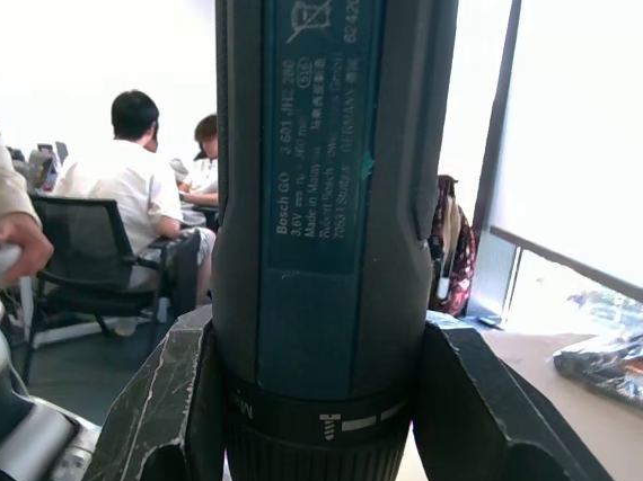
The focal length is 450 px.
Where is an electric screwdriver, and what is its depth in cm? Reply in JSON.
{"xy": [333, 85], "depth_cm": 5.9}
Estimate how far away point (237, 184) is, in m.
0.07
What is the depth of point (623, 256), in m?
0.92
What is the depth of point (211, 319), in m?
0.09
